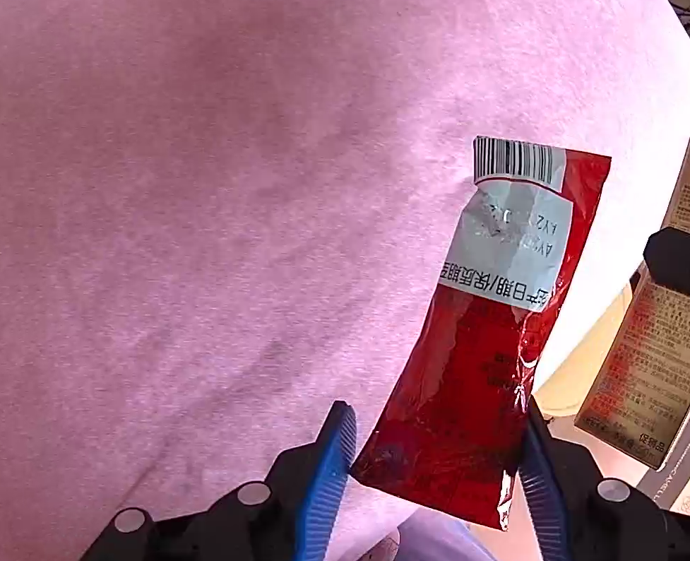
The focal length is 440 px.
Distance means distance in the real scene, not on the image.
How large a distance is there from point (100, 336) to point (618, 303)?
70.5 cm

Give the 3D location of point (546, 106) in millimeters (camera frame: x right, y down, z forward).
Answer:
(122, -113, 237)

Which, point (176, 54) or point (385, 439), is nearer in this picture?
point (385, 439)

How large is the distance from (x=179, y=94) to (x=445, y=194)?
0.147 meters

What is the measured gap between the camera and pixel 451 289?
98 millimetres

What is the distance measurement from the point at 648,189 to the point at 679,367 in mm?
233

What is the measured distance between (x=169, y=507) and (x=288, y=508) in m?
0.159

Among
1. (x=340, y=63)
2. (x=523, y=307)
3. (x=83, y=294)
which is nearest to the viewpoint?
(x=523, y=307)

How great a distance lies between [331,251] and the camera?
0.209 meters

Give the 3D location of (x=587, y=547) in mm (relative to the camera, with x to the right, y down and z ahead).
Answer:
(38, 44, 53)

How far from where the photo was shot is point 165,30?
18.5 cm

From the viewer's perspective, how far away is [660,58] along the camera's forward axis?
0.280 metres

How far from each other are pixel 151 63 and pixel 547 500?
0.774ft

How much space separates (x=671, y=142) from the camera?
0.277 metres

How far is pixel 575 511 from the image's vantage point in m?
0.061

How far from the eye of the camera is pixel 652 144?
267 mm

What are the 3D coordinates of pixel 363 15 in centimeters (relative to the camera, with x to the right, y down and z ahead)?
(0.3, -14.7, 21.0)

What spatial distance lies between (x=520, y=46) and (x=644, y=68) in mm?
142

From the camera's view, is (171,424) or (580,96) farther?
(580,96)

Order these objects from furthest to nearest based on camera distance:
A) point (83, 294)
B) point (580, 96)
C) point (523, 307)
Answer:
point (580, 96) → point (83, 294) → point (523, 307)

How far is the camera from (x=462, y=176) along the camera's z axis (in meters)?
0.224

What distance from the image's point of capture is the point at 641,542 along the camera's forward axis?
4.7 centimetres

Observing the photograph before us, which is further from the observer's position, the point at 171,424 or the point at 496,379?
the point at 171,424
